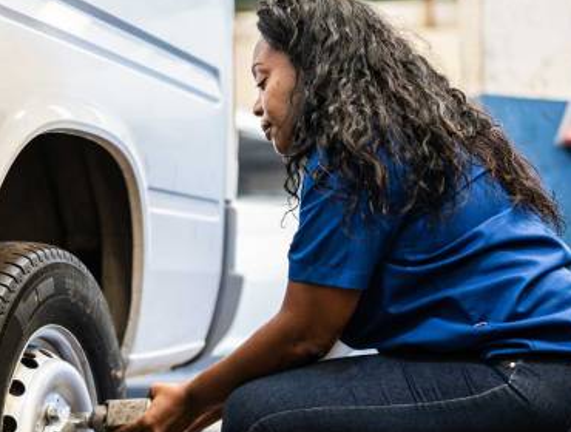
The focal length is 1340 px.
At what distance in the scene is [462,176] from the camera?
7.44ft

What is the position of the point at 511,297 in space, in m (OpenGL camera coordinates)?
(0.37, -0.13, -2.21)

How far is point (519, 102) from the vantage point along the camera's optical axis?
19.4 feet

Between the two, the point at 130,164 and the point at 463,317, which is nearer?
the point at 463,317

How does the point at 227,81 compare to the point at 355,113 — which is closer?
the point at 355,113

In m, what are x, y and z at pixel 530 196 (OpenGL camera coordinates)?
(0.43, 0.03, -2.38)

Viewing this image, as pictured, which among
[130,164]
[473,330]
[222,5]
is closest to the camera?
[473,330]

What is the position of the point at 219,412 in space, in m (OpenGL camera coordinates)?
(-0.12, -0.35, -2.36)

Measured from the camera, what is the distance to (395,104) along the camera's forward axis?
228 centimetres

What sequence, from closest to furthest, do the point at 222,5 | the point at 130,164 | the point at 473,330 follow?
the point at 473,330, the point at 130,164, the point at 222,5

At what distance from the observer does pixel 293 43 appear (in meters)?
2.37

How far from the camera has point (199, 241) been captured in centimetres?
311

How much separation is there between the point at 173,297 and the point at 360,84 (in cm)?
90

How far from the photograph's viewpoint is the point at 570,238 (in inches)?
230

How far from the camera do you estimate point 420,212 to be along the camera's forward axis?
2222 millimetres

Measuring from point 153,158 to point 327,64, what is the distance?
2.00 ft

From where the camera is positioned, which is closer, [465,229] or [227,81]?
[465,229]

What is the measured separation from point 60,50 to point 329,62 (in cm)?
47

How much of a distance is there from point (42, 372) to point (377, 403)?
0.59m

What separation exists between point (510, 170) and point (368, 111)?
308 millimetres

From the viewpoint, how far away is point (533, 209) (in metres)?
2.38

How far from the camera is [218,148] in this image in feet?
10.6

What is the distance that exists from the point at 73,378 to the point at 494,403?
2.53ft
